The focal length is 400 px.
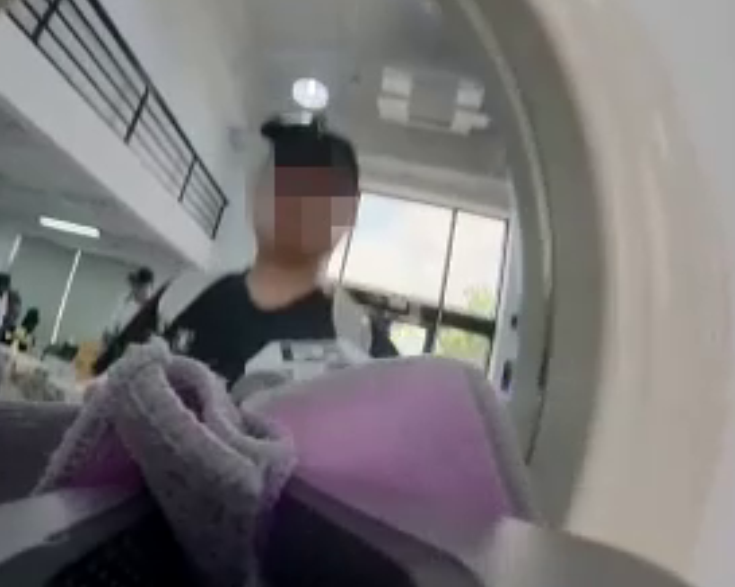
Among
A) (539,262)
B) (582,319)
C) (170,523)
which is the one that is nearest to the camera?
(170,523)

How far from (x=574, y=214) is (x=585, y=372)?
0.048 metres

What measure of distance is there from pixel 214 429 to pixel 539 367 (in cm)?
10.4

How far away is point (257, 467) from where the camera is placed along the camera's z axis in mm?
86

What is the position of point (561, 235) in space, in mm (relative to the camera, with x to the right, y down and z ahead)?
(63, -18, 134)

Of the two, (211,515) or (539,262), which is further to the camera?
(539,262)

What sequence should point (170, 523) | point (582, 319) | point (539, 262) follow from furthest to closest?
point (539, 262) → point (582, 319) → point (170, 523)

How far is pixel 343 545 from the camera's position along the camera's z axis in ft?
0.252

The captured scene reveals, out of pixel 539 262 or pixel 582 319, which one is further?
pixel 539 262

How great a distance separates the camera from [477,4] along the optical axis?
0.158 metres

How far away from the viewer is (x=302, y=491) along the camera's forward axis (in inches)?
3.52

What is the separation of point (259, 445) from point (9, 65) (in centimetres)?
313.4

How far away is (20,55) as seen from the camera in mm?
1777

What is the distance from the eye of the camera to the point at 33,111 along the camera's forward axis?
80.58 inches

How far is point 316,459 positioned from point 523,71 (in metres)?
0.150

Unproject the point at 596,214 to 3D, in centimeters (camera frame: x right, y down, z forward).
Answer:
(6.7, -2.2, 11.8)

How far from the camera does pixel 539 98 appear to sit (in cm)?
14.0

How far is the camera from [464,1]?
0.166 metres

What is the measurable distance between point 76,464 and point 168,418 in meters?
0.029

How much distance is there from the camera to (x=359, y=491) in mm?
93

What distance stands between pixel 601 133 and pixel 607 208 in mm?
24

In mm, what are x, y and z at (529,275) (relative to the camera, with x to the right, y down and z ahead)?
(60, -6, 156)
